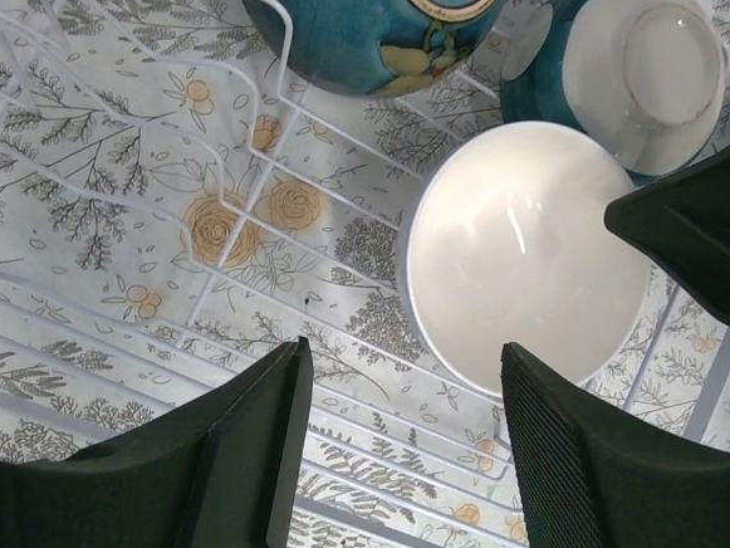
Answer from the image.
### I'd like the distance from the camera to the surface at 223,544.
8.2 centimeters

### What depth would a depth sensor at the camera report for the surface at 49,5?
26.6 centimeters

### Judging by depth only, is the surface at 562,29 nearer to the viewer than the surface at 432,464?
Yes

